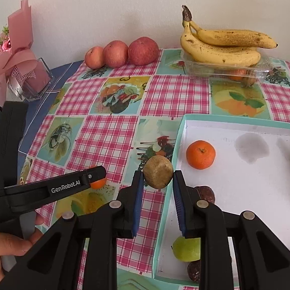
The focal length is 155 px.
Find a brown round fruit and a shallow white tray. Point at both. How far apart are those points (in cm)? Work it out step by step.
Brown round fruit: pixel (158, 171), depth ~ 11.2 cm
Shallow white tray: pixel (252, 179), depth ~ 18.1 cm
Difference in the image plane ~ 13.9 cm
Depth difference = 18.1 - 11.2 = 6.9 cm
Total distance = sqrt(difference in the image plane**2 + depth difference**2) = sqrt(13.9**2 + 6.9**2) = 15.5 cm
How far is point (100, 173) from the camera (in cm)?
20.0
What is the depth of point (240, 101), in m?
0.25
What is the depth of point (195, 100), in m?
0.27
